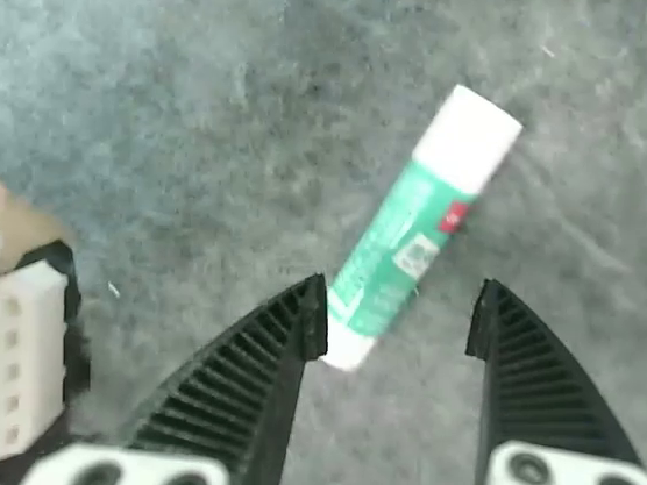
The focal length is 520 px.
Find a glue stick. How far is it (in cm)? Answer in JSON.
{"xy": [418, 230], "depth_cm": 13.7}
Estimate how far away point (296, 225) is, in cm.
15.9
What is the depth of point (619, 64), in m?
0.14
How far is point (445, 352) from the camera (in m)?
0.16
